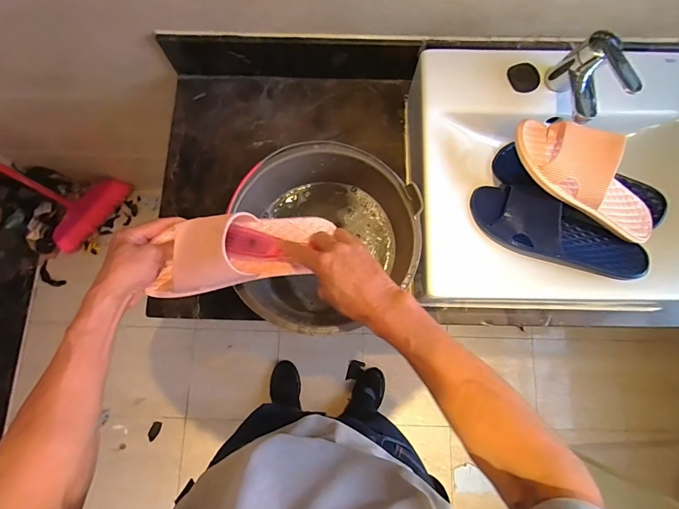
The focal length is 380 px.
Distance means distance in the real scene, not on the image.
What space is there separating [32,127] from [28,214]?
0.402 metres

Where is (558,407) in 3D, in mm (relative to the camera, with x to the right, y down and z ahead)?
(848, 595, 1463)

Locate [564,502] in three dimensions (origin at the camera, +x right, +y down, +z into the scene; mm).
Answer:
(174, 192, 291)

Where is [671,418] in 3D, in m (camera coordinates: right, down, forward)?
(0.998, 0.493, 1.134)

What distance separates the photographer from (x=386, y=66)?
2.453 ft

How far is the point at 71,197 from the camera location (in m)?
1.464

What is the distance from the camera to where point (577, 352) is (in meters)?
1.427

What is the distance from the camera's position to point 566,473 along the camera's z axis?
316 mm

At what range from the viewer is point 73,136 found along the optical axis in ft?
4.366

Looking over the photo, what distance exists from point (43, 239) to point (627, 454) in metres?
2.210

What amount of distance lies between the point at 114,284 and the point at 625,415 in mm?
1525

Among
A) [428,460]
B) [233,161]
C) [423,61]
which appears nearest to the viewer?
[423,61]

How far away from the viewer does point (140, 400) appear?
135.4 centimetres

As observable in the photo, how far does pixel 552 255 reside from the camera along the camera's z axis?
57.8 centimetres

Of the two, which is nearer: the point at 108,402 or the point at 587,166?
the point at 587,166

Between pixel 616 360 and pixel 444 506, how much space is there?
1.226 metres

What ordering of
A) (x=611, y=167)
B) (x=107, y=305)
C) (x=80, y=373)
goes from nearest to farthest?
(x=80, y=373) → (x=107, y=305) → (x=611, y=167)

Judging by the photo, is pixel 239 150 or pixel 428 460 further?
pixel 428 460

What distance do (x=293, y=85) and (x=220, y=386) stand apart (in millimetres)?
1068

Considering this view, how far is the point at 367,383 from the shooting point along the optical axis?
1.310m

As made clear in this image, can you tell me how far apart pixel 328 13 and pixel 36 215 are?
4.646ft

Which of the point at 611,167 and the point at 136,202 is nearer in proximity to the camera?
the point at 611,167

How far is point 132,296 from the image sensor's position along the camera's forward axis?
18.05 inches
